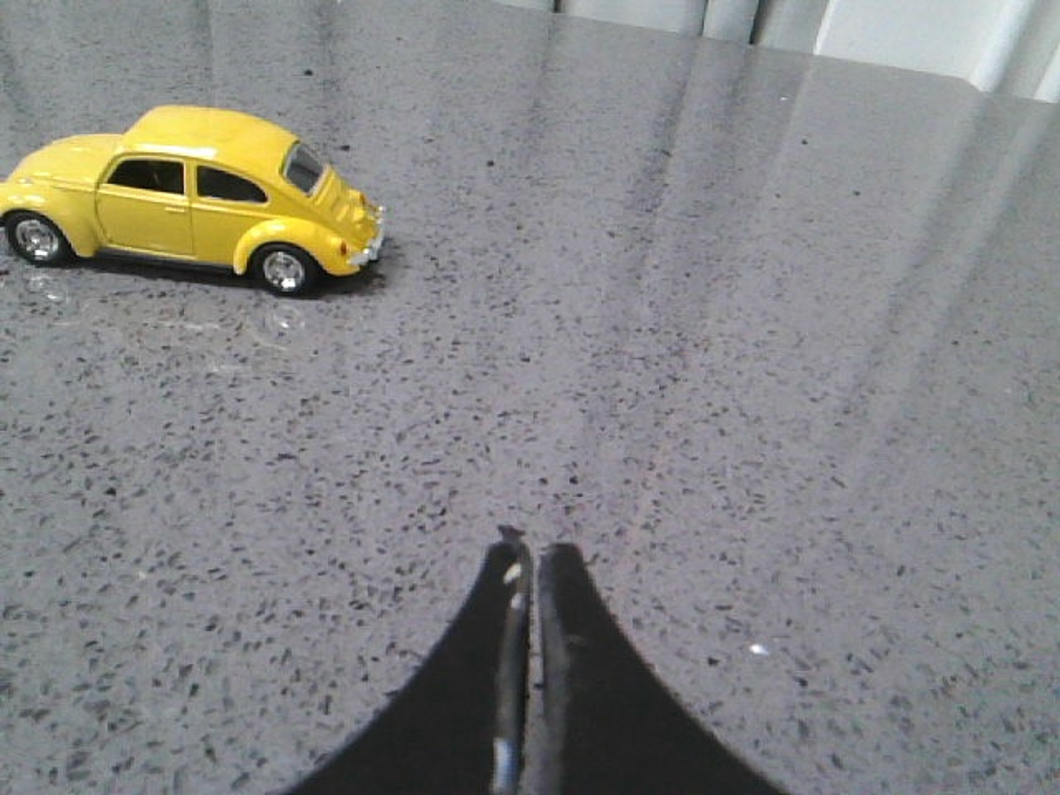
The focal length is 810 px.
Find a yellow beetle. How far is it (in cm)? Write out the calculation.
Position in the image: (187, 194)
Edges: (186, 262), (205, 107)
Apparent size = sqrt((205 - 186)^2 + (262 - 107)^2) = 156 px
Real size: about 4.6 cm
Depth = focal length * real size / apparent size = 810 * 4.6 / 156 = 23.9 cm
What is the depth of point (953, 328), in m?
0.29
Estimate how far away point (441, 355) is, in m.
0.23
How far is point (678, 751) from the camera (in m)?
0.07
